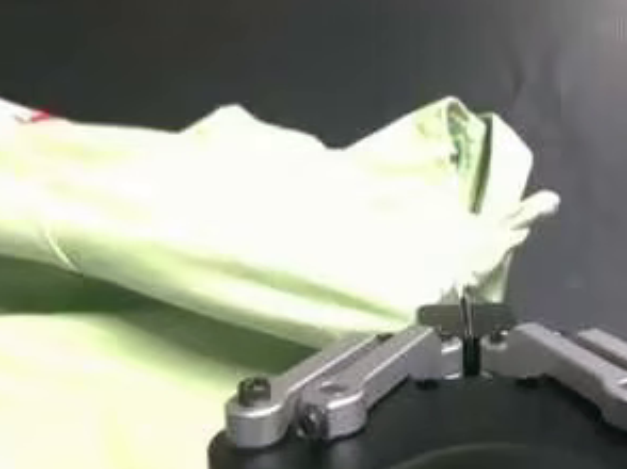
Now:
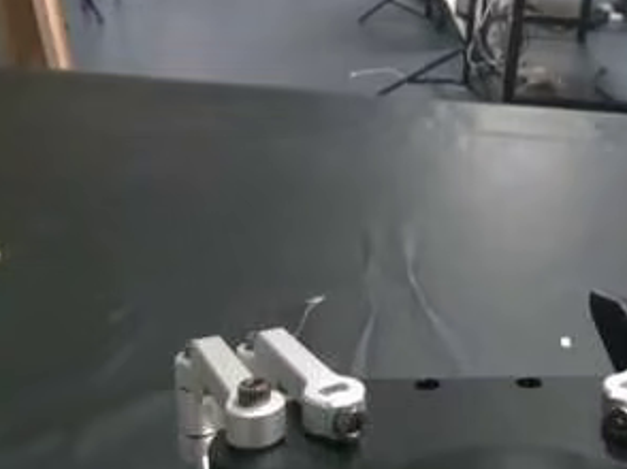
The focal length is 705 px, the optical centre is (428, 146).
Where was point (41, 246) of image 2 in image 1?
[174, 33]
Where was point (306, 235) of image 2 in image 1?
[445, 54]
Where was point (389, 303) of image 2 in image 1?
[532, 139]
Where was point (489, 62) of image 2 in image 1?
out of view
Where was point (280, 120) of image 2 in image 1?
out of view
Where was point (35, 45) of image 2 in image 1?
out of view
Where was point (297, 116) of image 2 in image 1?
out of view
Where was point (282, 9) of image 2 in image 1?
out of view
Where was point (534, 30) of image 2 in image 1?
out of view
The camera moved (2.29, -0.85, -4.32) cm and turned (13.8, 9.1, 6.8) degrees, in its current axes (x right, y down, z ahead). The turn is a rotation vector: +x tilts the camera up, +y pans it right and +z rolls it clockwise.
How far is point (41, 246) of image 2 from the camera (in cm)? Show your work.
In image 1: (174, 33)
Lens distortion: small
Corrected for the turn = (174, 33) rotated by (-13.8, -9.1, -6.8) degrees = (38, 242)
Shift in y = 242 - 246 = -4 px, too small to triangulate
Estimated depth ≈ 42.9 cm
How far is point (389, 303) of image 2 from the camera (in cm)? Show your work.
In image 1: (532, 139)
Lens distortion: small
Corrected for the turn = (532, 139) rotated by (-13.8, -9.1, -6.8) degrees = (429, 305)
Shift in x = 429 - 389 = 40 px
Pixels from centre = 429 - 428 = 1 px
Depth = (focal length × move right - pixels from centre × move ahead) / shift = (705 × 2.29 - 1 × (-4.32)) / 40 = (1614.45 - (-4.32)) / 40 = 1618.77 / 40 = 40.5 cm
